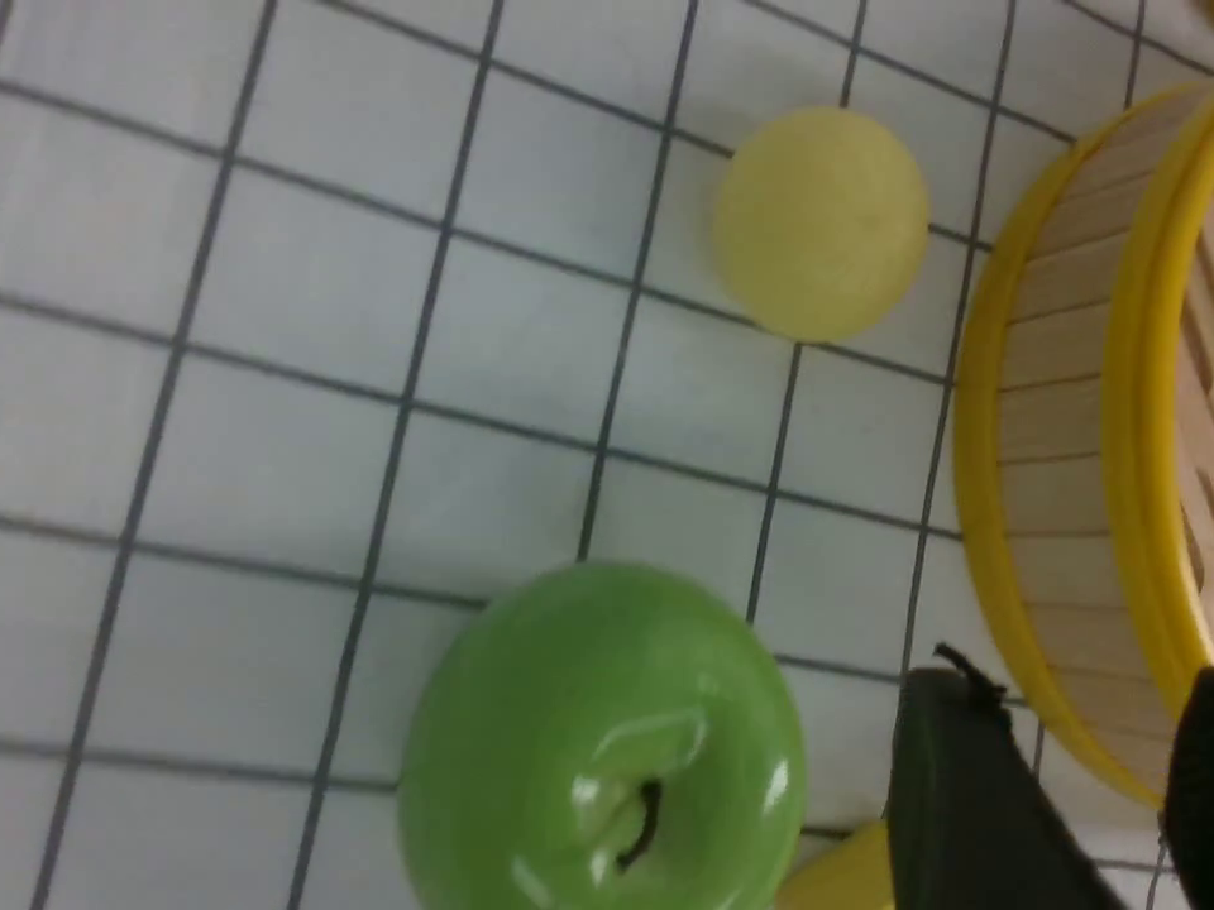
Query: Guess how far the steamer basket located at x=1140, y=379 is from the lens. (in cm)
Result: 25.7 cm
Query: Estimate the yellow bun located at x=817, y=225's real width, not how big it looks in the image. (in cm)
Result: 5.6 cm
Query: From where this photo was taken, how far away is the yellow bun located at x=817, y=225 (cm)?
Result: 27.4 cm
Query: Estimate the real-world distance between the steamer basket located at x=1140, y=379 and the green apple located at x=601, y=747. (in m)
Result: 0.150 m
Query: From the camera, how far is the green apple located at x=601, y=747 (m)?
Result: 0.196 m
